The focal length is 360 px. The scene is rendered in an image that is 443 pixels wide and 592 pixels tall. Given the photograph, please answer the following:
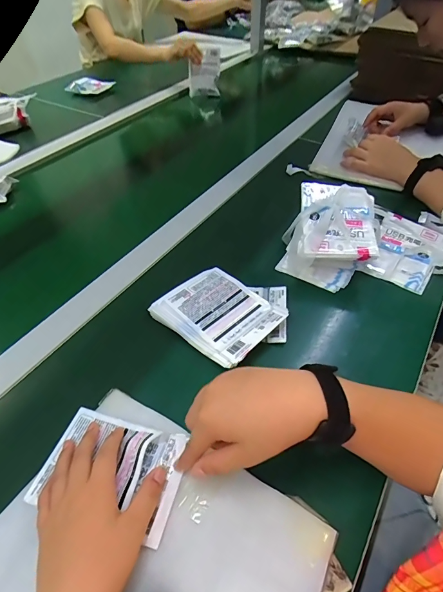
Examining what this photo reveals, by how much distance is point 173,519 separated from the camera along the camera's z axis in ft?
1.049

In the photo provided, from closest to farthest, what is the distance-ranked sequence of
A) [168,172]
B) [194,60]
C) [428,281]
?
[428,281] < [194,60] < [168,172]

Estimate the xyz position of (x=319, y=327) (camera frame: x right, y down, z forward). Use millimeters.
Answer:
(131, 43, 487)

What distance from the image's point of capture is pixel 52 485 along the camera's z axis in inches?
13.27

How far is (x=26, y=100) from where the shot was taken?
3.260 ft

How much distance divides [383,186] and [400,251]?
19.9 centimetres

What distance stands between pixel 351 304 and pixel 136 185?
1466 mm

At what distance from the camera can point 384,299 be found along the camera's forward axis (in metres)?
0.530

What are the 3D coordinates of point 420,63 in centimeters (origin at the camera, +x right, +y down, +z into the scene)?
(52.1, -60.9, 95.4)

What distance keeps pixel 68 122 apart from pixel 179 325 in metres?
0.864

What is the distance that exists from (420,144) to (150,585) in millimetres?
993

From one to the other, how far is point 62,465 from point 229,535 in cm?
16.9

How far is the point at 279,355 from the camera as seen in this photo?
0.459 metres

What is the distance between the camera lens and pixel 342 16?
152.3 centimetres

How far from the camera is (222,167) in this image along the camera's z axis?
160.3 cm

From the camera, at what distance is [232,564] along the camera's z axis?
301 millimetres

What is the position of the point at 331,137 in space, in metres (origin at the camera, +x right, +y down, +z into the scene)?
(0.259, -0.372, 0.852)

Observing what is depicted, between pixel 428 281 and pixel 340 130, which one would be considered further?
pixel 340 130

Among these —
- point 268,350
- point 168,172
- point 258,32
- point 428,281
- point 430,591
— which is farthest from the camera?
point 168,172

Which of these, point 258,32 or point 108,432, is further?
point 258,32

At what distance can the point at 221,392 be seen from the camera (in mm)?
309

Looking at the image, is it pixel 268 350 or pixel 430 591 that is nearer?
pixel 430 591

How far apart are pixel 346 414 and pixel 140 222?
178.4cm
